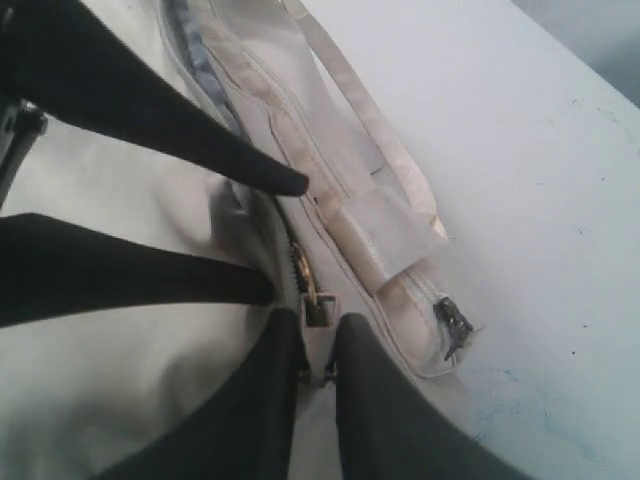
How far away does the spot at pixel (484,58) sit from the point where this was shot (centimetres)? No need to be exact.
45 cm
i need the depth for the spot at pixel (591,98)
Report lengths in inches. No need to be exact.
17 in
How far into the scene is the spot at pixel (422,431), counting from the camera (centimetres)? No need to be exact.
7 cm
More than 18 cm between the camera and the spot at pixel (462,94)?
yep
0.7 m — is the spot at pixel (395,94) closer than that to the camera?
yep
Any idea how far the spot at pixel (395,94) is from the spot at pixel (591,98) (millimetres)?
170 mm
